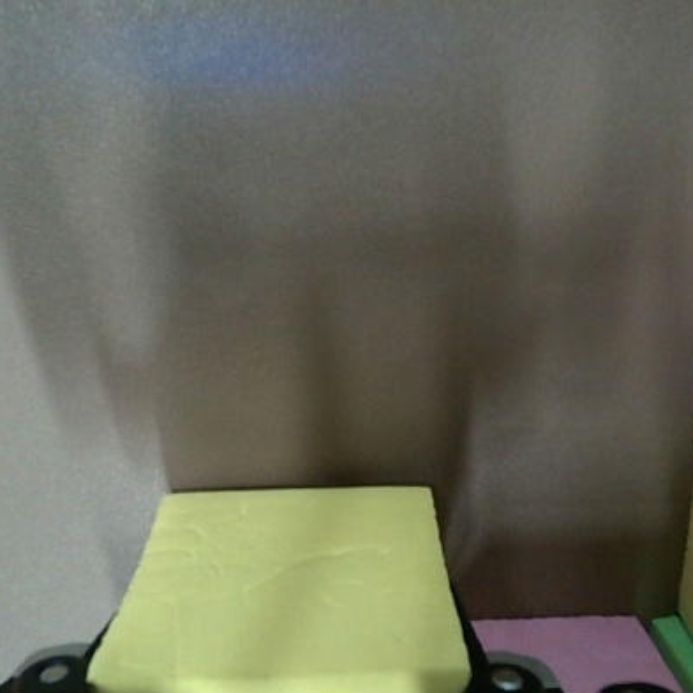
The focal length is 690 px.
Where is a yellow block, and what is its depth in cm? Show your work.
Position in the image: (283, 649)
Opposite edges: (104, 638), (462, 638)
Apparent span = 462 - 104 = 358 px
Physical span ~ 6.3 cm
Distance = focal length * physical span / apparent span = 690 * 6.3 / 358 = 12.1 cm
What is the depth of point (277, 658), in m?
0.113
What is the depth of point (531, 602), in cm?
18.5
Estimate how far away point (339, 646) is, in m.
0.115
